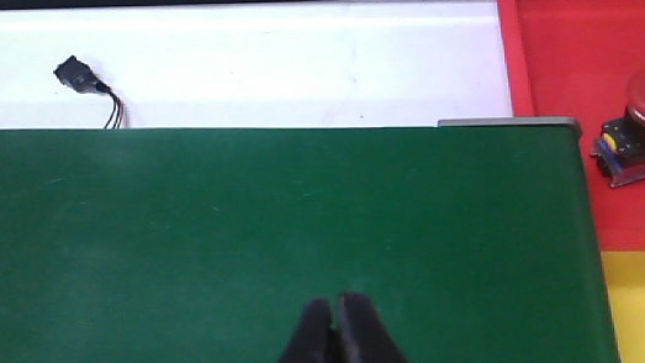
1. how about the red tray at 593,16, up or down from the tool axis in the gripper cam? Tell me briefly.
Should be up.
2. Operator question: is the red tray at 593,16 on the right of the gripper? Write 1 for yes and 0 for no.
1
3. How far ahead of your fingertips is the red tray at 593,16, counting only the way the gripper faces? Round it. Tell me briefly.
About 37 cm, forward only.
